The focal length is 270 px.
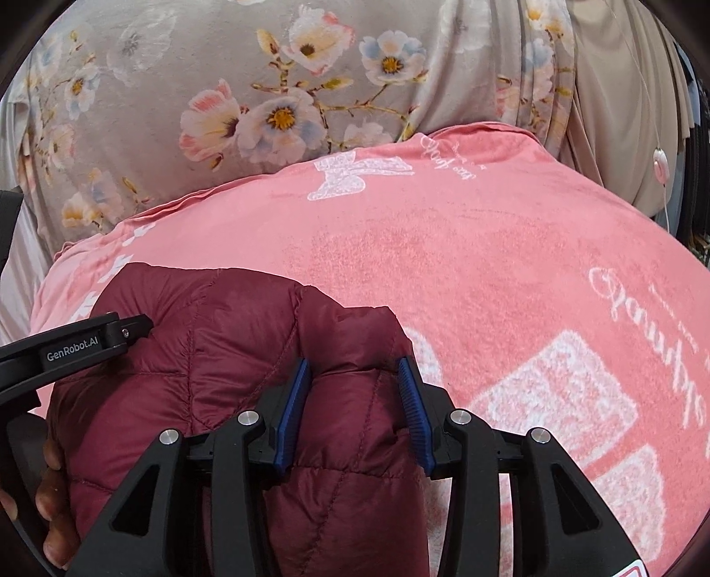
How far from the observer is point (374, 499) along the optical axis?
80mm

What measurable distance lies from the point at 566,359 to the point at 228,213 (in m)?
0.579

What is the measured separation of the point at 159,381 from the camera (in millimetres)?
113

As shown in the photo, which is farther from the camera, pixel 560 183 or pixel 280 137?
pixel 280 137

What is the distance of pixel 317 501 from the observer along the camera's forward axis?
0.078 meters

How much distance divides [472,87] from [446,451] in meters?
0.783

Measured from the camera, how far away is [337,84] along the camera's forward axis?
0.510 meters

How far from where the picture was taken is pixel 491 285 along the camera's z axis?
0.688 feet

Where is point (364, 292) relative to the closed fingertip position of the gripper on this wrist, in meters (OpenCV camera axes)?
(0.005, -0.042, 0.102)

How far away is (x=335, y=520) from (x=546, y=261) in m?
0.267

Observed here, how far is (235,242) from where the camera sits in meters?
0.385

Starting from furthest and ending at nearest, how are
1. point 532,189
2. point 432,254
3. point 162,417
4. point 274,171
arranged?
point 274,171, point 532,189, point 432,254, point 162,417

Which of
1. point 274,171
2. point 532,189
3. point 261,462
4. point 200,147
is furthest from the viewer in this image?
point 274,171

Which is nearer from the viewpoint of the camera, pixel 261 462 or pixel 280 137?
pixel 261 462

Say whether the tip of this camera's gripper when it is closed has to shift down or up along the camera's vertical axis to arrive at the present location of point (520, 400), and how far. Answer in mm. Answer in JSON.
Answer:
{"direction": "down", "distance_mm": 22}

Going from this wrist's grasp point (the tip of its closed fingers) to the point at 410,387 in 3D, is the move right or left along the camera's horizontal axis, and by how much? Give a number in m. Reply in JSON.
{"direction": "right", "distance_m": 0.019}

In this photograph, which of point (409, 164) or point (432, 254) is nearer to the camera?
point (432, 254)

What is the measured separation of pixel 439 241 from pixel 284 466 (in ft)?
0.849

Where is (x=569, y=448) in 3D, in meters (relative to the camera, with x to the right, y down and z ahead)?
(0.116, 0.081, 0.099)

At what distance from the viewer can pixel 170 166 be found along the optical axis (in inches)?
20.76

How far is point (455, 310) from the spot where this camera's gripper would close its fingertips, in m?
0.103

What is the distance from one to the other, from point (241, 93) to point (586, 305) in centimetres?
70.9

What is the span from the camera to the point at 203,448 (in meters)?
0.065

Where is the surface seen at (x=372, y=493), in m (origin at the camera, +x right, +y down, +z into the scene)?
(0.006, 0.070, 0.082)

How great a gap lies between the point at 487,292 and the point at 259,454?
0.654 feet

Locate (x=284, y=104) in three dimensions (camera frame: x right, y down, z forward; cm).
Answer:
(-17.0, -45.7, 50.9)

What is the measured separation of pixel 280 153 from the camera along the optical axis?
0.612 metres
